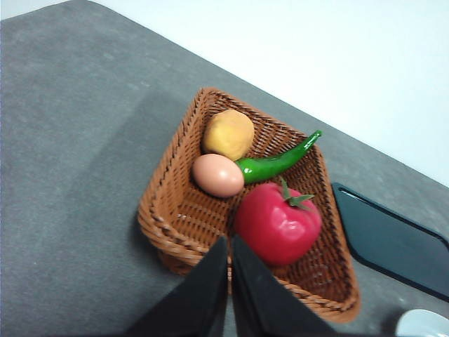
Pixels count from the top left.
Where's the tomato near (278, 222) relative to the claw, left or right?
From what I can see, right.
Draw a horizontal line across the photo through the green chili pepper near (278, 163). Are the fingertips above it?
No.
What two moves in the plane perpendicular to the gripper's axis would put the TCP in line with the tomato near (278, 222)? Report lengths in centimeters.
The sideways and vertical offset from the gripper's axis to the tomato near (278, 222) is 4.1 centimeters right and 6.8 centimeters down.
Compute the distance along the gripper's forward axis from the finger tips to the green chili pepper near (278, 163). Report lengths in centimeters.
The green chili pepper near (278, 163) is 28.9 centimeters ahead.
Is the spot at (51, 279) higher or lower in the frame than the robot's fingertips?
The spot at (51, 279) is lower in the frame.
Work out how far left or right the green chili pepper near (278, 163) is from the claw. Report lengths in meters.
Looks like 0.063 meters right.
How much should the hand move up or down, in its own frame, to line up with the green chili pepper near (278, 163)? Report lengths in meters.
In the gripper's frame, the vertical correction needed to align with the green chili pepper near (278, 163) is 0.069 meters down.
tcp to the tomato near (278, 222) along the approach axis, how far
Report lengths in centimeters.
The tomato near (278, 222): 13.6 centimeters.
